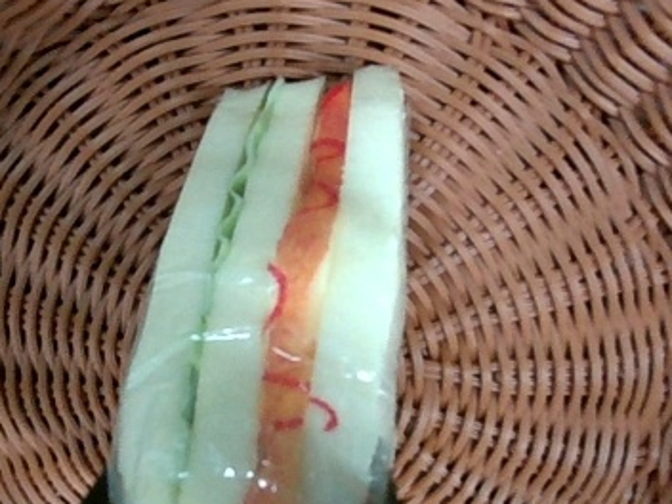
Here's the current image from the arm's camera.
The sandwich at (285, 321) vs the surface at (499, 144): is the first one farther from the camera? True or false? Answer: false
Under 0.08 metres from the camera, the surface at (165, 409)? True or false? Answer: false
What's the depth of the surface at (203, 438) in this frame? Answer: Looks like 0.130 metres.
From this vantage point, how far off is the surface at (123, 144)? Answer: Around 0.203 metres.
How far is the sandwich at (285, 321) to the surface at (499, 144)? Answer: Roughly 0.090 metres in a straight line.
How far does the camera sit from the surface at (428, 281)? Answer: 0.204 metres.
